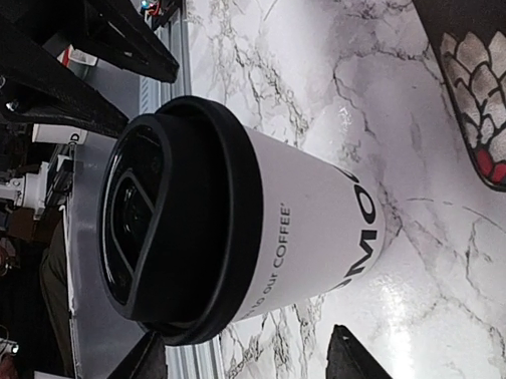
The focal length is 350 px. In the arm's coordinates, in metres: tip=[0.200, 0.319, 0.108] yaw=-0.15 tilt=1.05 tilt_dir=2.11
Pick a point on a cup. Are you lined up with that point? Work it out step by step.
Cup: at (227, 226)
Where the gripper would land, going straight down: (389, 308)
Error right in the image: about 0.005 m (as if seen from straight overhead; perspective puts the point's pixel left of the landing spot)
Error up in the image: about 0.036 m
Image right, in the arm's axes = (cos(yaw), sin(yaw)) = (cos(-0.15), sin(-0.15)) = (0.989, -0.149)
Image up, in the arm's axes = (-sin(yaw), cos(yaw)) = (0.149, 0.989)
Move = error right * image right + error up * image up = 0.005 * (0.989, -0.149) + 0.036 * (0.149, 0.989) = (0.010, 0.035) m
Target = tip + move = (0.200, 0.319) + (0.010, 0.035) = (0.210, 0.354) m
Distance to move = sqrt(0.010^2 + 0.035^2) = 0.036 m
Lined up (within 0.02 m)? 0.036 >= 0.02, so no
